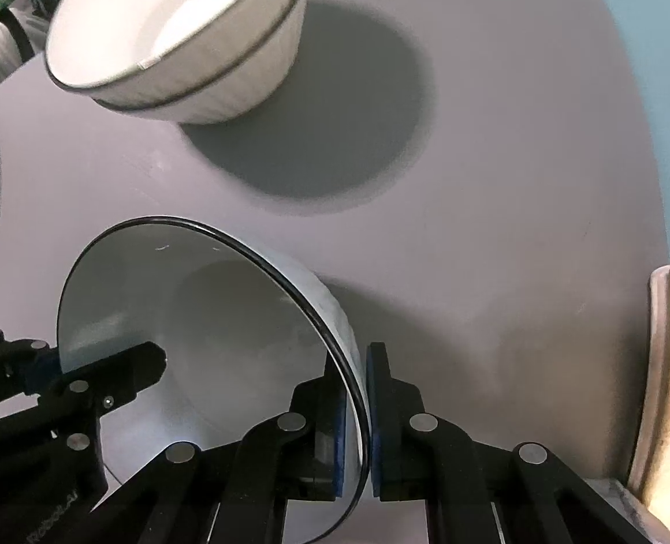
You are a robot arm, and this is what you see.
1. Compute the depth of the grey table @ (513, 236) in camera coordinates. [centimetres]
16.8 cm
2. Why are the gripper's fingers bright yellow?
The gripper's fingers aren't bright yellow; they are black.
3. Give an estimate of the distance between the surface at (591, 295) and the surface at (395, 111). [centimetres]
15.1 cm
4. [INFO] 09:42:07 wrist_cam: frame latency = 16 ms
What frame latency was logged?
16 ms
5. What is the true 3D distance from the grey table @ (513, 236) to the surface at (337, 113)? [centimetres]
11.3 cm
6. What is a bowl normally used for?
A bowl is normally used for holding or serving food.
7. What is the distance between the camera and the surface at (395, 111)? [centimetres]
17.0 cm
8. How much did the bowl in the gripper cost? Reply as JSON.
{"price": null, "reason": "can't tell from the photo"}
